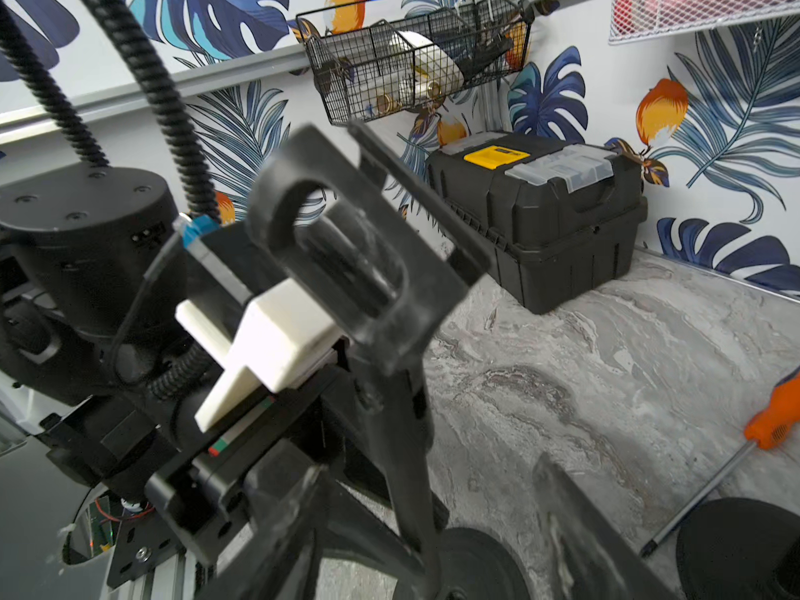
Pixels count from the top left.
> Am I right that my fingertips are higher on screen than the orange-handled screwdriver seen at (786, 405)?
no
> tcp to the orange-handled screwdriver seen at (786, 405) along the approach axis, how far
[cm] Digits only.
17.4
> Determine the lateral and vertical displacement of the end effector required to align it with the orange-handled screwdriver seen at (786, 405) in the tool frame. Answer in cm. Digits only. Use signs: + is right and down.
32.1, 13.6
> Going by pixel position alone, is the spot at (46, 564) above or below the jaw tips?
below
